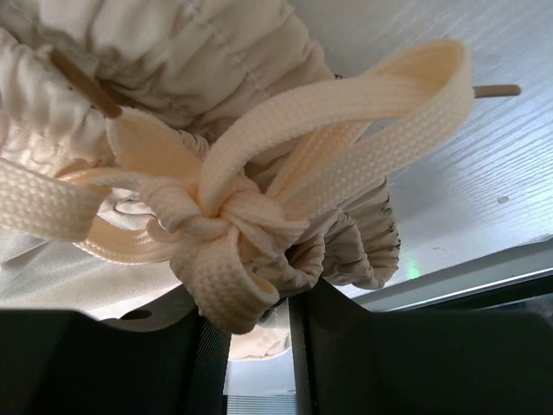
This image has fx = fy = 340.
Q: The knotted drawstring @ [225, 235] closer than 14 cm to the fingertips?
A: Yes.
